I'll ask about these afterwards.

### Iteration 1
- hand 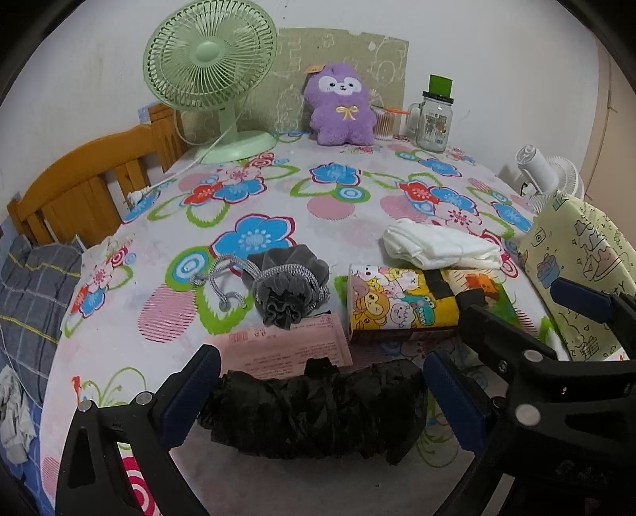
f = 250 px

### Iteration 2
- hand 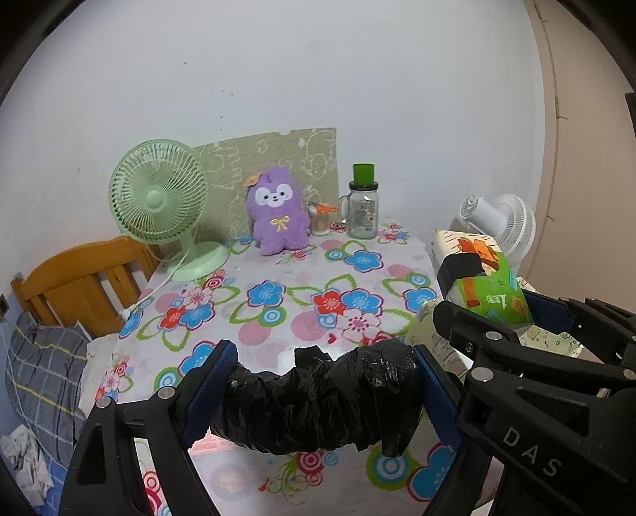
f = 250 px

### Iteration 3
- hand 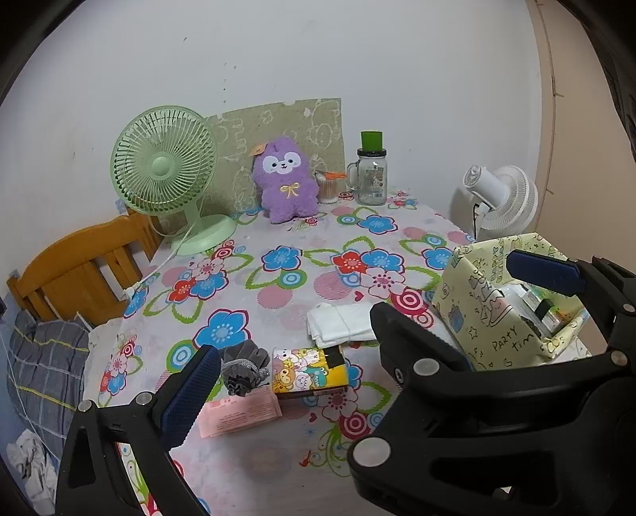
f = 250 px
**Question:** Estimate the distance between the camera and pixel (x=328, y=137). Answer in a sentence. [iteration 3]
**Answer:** The estimated depth of pixel (x=328, y=137) from the camera is 59.1cm.

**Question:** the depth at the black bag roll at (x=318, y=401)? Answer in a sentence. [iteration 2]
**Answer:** The estimated depth of the black bag roll at (x=318, y=401) from the camera is 9.4cm.


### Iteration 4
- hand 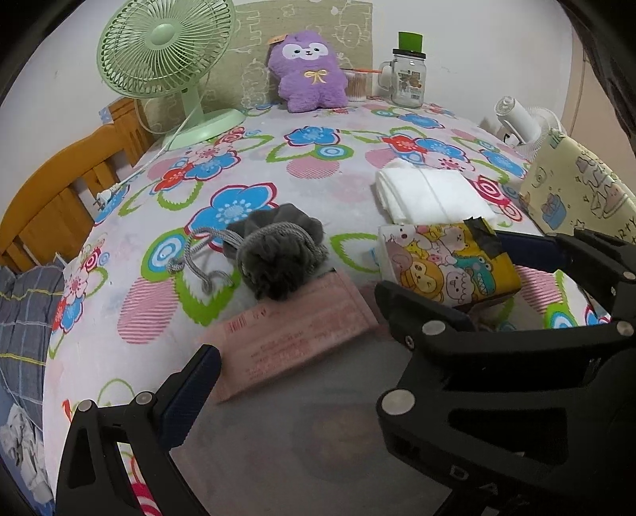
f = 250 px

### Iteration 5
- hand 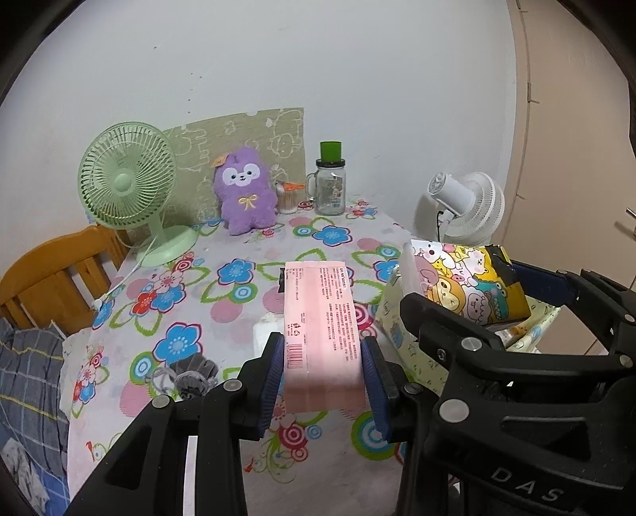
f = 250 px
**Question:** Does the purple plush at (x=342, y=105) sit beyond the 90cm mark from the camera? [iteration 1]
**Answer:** Nope.

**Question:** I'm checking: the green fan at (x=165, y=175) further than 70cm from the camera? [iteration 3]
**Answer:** Nope.

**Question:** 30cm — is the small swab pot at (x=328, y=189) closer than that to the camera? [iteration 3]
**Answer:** Nope.

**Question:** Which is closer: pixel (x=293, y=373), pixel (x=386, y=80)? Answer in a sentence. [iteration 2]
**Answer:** Of pixel (x=293, y=373) and pixel (x=386, y=80), the shallower in depth is pixel (x=293, y=373).

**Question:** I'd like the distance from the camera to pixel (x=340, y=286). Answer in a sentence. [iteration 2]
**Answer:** By my estimate, pixel (x=340, y=286) is 45.3cm from the camera.

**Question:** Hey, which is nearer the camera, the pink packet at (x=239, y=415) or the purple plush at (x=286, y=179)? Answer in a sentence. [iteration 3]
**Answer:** Between the pink packet at (x=239, y=415) and the purple plush at (x=286, y=179), the one closer to the camera is the pink packet.

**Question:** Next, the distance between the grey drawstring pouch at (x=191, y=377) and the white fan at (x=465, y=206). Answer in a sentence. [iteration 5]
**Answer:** The grey drawstring pouch at (x=191, y=377) and the white fan at (x=465, y=206) sit about 85.9cm from each other.

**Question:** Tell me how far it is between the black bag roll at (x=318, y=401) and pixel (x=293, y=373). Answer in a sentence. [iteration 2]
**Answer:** The estimated distance from pixel (x=293, y=373) to the black bag roll at (x=318, y=401) is 1.9cm.

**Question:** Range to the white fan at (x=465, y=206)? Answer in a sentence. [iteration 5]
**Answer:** Looking through the camera, the white fan at (x=465, y=206) is about 69.6cm away.

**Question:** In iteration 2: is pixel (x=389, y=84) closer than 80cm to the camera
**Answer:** Yep.

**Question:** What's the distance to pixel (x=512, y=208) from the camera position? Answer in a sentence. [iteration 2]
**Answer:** The estimated depth of pixel (x=512, y=208) from the camera is 60.5cm.

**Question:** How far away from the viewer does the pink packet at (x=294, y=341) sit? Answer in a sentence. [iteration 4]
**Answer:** The scene depth at the pink packet at (x=294, y=341) is 11.3cm.

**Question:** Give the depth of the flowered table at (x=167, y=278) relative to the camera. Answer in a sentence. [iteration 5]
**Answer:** The flowered table at (x=167, y=278) lies at roughly 42.4cm from the camera.

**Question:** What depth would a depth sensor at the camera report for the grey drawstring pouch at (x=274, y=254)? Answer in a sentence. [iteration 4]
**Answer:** Relative to the camera, the grey drawstring pouch at (x=274, y=254) sits at a depth of 11.6cm.

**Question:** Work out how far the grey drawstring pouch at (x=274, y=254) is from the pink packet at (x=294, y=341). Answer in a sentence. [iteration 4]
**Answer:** The estimated distance from the pink packet at (x=294, y=341) to the grey drawstring pouch at (x=274, y=254) is 4.3cm.

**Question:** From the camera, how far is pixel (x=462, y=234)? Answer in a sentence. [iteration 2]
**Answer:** Relative to the camera, pixel (x=462, y=234) sits at a depth of 13.8cm.

